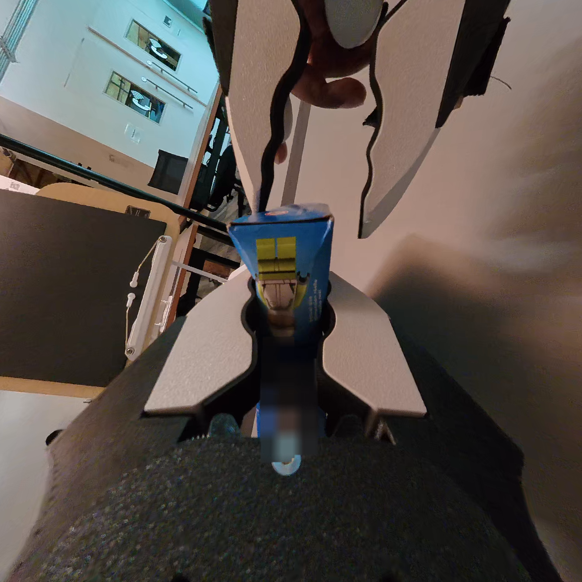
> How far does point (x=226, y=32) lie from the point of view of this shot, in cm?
9.9
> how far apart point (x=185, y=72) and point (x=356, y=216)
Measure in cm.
622.4
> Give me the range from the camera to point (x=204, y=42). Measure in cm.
480.0
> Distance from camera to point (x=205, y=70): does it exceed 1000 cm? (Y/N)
N
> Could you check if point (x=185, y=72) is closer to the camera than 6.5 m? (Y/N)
Y
